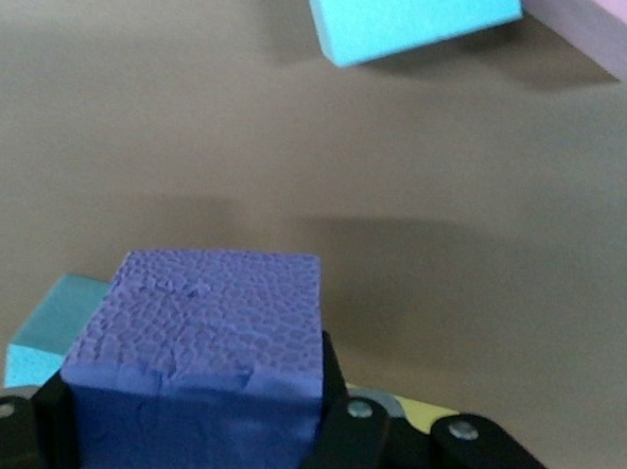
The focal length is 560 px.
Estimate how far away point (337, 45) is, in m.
0.176
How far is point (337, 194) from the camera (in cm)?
25.3
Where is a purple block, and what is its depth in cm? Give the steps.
Pixel: (192, 373)
Edge pixels: (62, 376), (321, 376)
Span in pixels = 321 − 62 = 259 px
Physical span ≈ 5.4 cm
Depth = focal length × physical span ÷ span in pixels = 560 × 5.4 ÷ 259 = 11.7 cm
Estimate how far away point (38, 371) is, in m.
0.214
